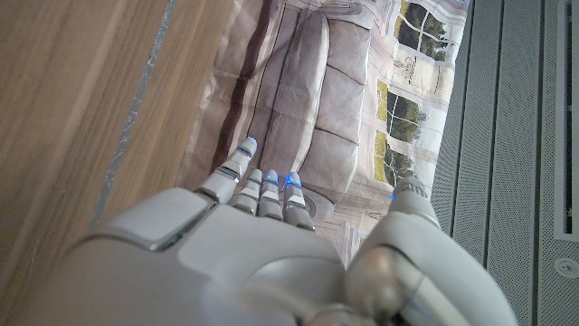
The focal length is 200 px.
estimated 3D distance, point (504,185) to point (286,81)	132 centimetres
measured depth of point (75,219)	22 centimetres
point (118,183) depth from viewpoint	28 centimetres
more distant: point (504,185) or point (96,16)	point (504,185)
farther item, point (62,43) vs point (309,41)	point (309,41)
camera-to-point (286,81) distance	56 centimetres
